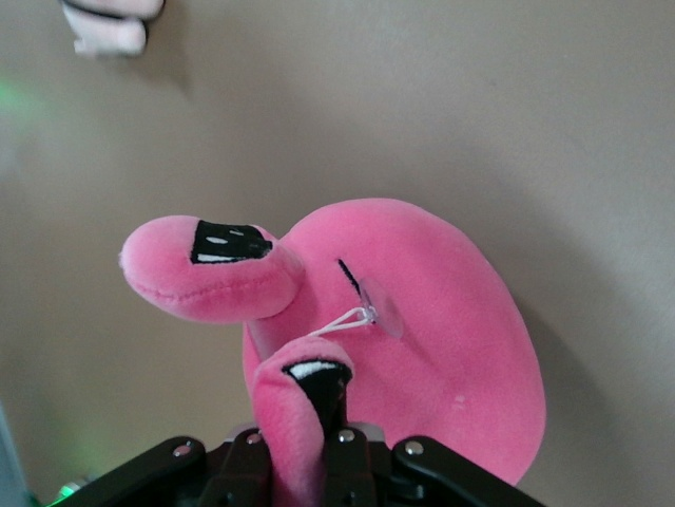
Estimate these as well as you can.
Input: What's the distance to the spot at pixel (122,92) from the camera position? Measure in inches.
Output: About 21.2 in
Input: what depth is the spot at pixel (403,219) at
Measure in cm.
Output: About 19.4 cm
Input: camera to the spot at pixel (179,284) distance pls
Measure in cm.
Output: About 14.6 cm
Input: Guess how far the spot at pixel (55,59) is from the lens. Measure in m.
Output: About 0.627 m
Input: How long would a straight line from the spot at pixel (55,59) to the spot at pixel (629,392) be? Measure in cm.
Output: About 82.6 cm
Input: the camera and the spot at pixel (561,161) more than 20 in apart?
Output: No
